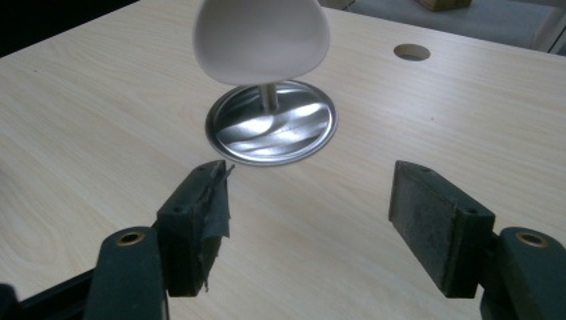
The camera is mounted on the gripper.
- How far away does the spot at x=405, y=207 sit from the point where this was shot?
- About 9.2 cm from the camera.
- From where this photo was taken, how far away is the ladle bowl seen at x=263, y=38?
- I'd say 18.7 cm.
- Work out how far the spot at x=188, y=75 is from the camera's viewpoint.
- Approximately 39.9 cm.
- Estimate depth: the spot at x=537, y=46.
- The spot at x=537, y=46 sits about 152.5 cm away.
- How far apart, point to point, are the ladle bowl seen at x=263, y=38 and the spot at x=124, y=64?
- The distance is about 33.4 cm.
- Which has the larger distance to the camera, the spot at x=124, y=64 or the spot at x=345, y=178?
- That would be the spot at x=124, y=64.
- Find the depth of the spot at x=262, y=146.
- Its depth is about 29.9 cm.
